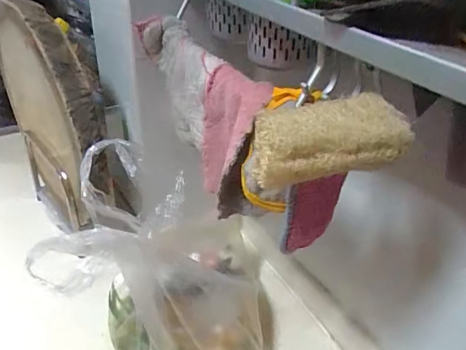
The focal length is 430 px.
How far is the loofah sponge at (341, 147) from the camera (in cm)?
30.5
